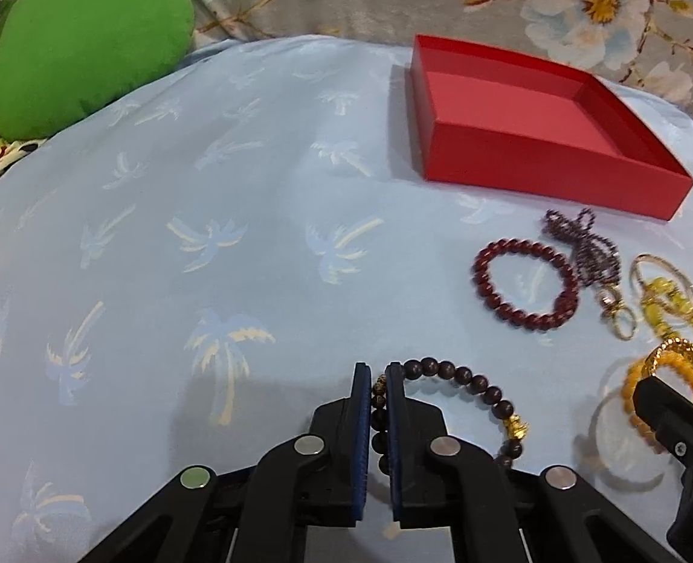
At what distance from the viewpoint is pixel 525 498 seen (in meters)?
0.062

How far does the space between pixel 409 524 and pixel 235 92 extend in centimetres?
38.7

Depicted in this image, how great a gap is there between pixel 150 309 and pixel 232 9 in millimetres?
537

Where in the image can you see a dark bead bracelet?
[462,375]

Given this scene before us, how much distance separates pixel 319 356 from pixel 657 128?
0.541 meters

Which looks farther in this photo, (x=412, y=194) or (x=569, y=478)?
(x=412, y=194)

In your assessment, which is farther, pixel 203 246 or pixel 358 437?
pixel 203 246

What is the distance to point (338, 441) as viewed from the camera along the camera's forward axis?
82 mm

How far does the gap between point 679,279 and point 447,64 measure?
34.3cm

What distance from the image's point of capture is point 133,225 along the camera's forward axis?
208mm

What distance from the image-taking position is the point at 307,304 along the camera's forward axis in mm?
175

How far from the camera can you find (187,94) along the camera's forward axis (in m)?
0.332

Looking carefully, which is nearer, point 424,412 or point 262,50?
point 424,412

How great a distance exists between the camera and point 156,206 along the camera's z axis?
8.57 inches

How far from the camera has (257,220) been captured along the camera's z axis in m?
0.209

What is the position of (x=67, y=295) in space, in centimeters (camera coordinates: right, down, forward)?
(-16.2, 0.8, 17.1)

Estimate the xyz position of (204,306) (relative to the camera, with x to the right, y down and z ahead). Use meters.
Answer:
(-0.069, 0.012, 0.171)

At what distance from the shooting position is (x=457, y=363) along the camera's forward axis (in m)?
0.156
